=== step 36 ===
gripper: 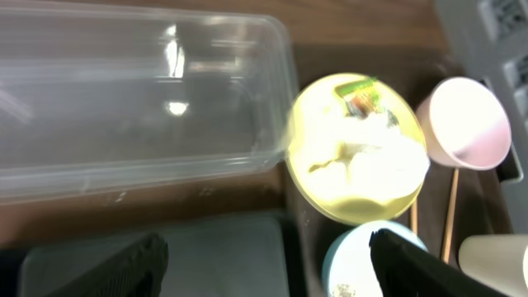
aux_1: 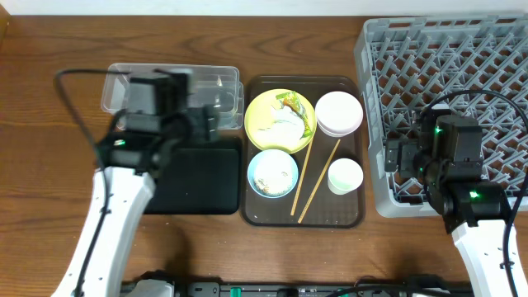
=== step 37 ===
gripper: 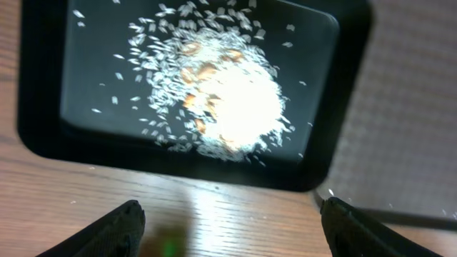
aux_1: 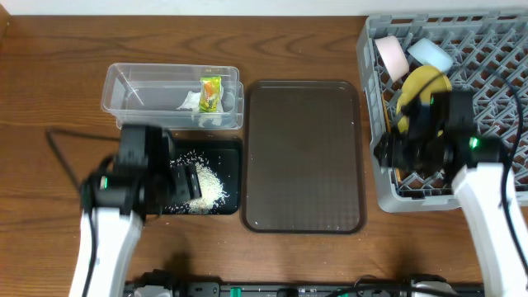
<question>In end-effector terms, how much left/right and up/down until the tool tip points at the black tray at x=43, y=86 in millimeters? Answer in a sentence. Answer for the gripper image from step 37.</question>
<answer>Move 156 mm left and 20 mm up.</answer>
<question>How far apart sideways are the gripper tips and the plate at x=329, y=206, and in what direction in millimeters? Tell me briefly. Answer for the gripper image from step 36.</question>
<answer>74 mm right, approximately.</answer>
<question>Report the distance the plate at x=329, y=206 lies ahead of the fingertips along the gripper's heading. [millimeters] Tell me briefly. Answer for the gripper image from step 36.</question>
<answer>About 178 mm, forward only.</answer>
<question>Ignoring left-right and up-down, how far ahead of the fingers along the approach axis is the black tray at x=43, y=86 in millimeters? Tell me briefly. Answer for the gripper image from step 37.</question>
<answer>Approximately 117 mm.</answer>
